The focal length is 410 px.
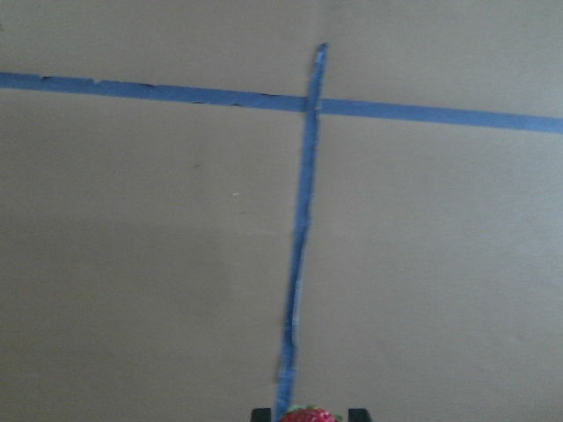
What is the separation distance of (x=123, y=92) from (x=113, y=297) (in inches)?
4.86

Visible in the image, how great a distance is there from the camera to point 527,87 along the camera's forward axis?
26.6 centimetres

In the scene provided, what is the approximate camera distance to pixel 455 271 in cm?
25.4

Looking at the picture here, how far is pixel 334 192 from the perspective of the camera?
0.252 meters

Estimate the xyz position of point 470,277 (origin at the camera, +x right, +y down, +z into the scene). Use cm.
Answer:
(11.7, 4.0, 25.5)

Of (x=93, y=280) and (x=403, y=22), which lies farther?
(x=403, y=22)

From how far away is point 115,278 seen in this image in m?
0.241

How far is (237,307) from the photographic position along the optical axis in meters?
0.243

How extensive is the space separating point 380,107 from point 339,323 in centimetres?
13.6

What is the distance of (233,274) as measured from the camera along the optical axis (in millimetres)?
245

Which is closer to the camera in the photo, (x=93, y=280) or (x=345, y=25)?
(x=93, y=280)

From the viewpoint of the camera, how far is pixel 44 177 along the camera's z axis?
243 millimetres

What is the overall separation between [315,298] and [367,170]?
0.085 meters

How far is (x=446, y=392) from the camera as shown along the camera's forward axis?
0.816ft

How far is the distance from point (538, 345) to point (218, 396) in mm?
200

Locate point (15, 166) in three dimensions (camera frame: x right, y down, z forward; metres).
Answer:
(-0.158, -0.028, 0.242)

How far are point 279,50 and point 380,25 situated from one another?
67 mm

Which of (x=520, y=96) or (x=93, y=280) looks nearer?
(x=93, y=280)

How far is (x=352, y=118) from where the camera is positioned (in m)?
0.257

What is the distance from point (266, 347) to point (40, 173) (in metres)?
0.170

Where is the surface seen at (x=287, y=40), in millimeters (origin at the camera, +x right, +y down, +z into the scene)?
(3, -109, 258)
